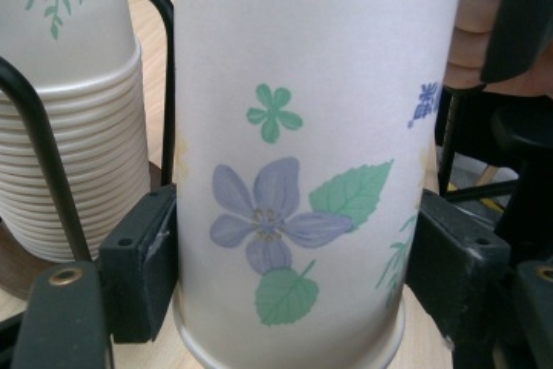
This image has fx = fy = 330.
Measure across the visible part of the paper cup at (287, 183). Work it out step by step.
Real span ≈ 4.7 cm
Endpoints: (179, 183), (422, 184)
Span in pixels = √((422 - 179)² + (184 - 183)²) = 243 px
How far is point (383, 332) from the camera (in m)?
0.071
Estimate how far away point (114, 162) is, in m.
0.139
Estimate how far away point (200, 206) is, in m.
0.063
